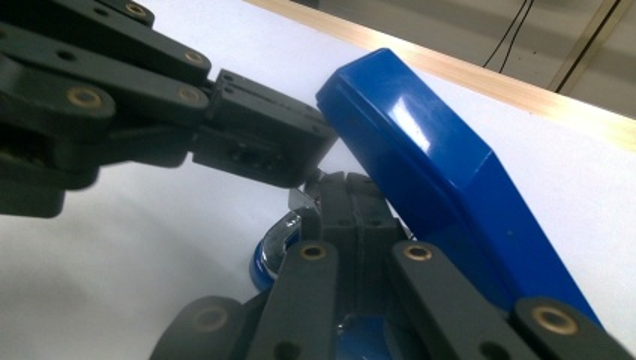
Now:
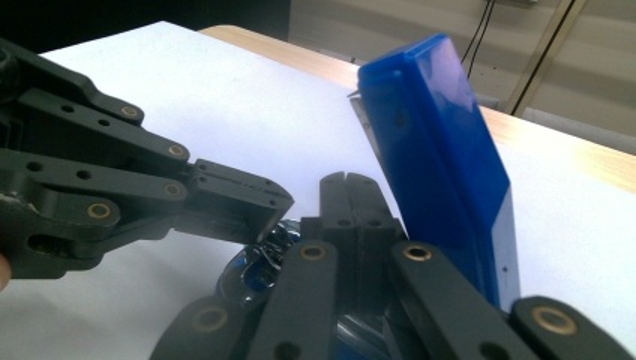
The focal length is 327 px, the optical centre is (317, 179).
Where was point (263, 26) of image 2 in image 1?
out of view
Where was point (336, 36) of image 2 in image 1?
[367, 13]
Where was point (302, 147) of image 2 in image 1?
hidden
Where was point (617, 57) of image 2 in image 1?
out of view
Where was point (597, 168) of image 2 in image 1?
out of view
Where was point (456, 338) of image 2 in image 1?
on the gripper
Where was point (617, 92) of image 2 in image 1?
out of view
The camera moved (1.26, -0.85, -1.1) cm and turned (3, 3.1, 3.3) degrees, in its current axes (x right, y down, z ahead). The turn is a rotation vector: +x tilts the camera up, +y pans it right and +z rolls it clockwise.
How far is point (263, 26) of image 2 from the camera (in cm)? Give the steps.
Match in image 1: out of view, so can't triangulate
Estimated depth: about 104.2 cm
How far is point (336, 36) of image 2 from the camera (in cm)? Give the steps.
Match in image 1: (367, 13)
Lens distortion: small
Without the rotation = (367, 13) rotated by (-3, -3.1, -3.3) degrees = (339, 33)
Shift in x = 339 - 336 = 3 px, too small to triangulate
Estimated depth: about 138.0 cm
